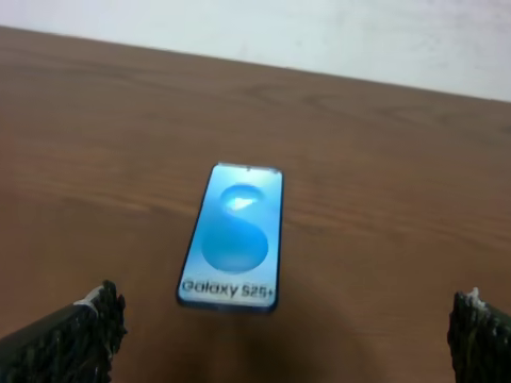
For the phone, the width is 7.4cm.
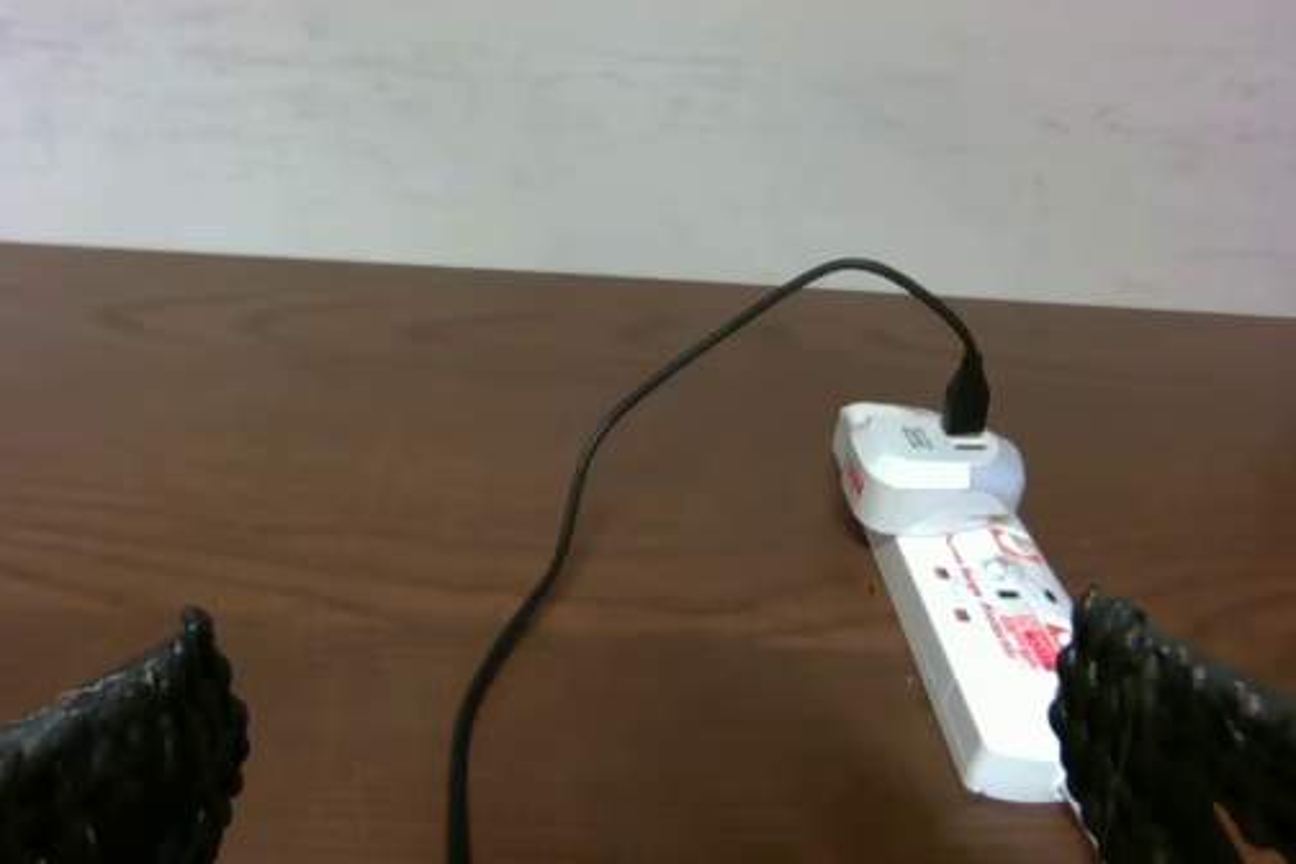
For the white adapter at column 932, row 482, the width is 6.0cm.
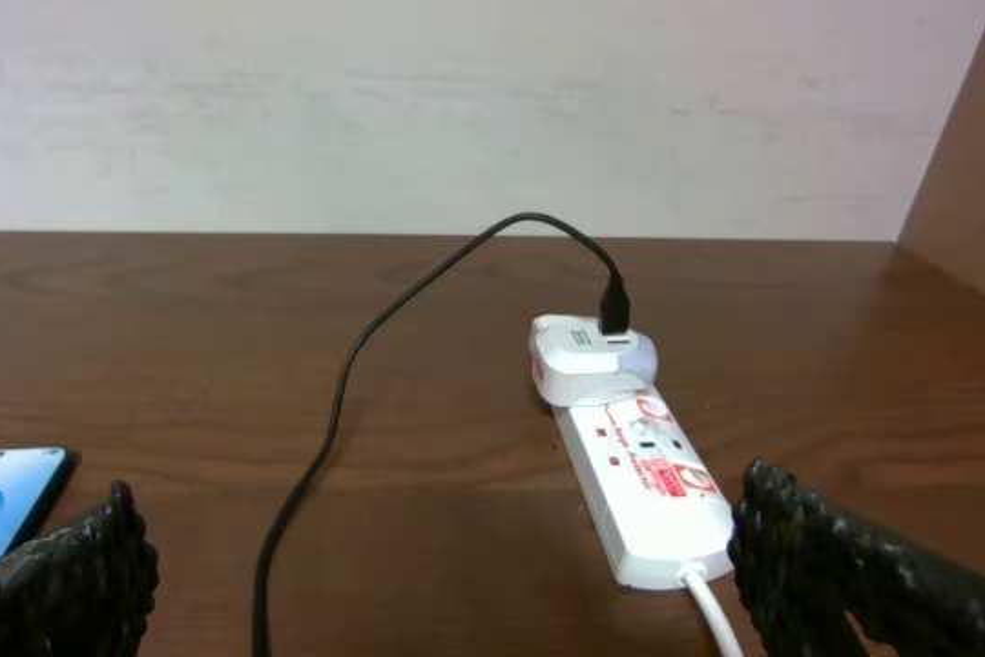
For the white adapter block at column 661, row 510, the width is 6.5cm.
